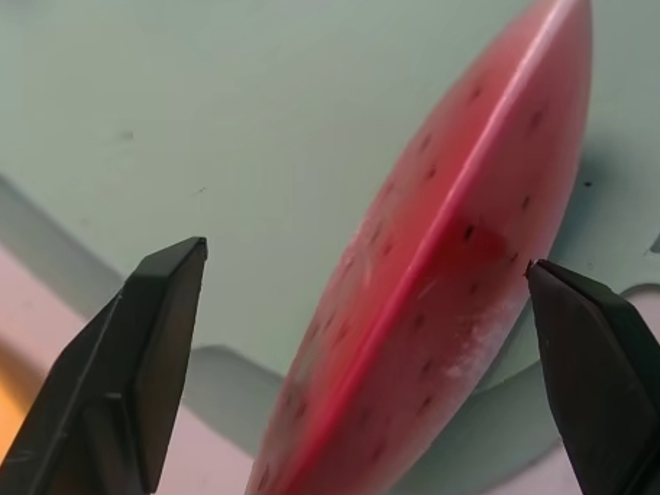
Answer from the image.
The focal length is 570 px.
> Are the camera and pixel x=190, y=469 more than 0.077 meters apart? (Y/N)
Y
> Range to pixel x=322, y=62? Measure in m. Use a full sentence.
The distance between the camera and pixel x=322, y=62 comes out to 0.159 meters.
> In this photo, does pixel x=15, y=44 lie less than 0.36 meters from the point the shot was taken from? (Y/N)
Y
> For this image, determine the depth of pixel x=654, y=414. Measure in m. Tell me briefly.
The camera depth at pixel x=654, y=414 is 0.079 meters.
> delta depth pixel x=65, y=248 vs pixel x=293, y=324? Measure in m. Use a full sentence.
Pixel x=65, y=248 is more remote from the camera than pixel x=293, y=324 by 0.026 meters.
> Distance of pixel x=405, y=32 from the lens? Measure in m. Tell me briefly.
Pixel x=405, y=32 has a depth from the camera of 0.151 meters.
